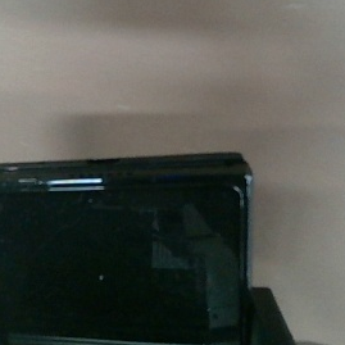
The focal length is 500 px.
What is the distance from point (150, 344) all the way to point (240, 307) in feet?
0.092

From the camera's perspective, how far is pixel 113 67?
169 mm

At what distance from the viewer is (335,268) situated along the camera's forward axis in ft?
0.656

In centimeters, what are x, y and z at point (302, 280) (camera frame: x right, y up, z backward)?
(5.2, -4.3, -20.4)

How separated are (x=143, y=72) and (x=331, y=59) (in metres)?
0.063

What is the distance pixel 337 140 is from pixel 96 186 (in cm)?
9.5

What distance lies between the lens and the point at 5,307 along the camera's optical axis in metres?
0.140

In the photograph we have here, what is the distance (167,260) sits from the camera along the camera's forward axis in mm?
131

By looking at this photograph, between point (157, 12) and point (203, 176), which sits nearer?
point (203, 176)

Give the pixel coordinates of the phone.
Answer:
(113, 245)

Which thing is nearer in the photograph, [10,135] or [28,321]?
[28,321]

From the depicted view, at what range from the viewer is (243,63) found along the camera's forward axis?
0.165 m

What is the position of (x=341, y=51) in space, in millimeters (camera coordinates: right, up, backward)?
(55, 39, -160)

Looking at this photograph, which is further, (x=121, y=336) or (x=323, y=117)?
(x=323, y=117)

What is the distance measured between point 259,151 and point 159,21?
59 millimetres

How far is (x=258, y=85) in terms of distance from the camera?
168 millimetres

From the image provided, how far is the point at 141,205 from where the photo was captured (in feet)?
0.403

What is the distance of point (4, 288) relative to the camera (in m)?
0.137
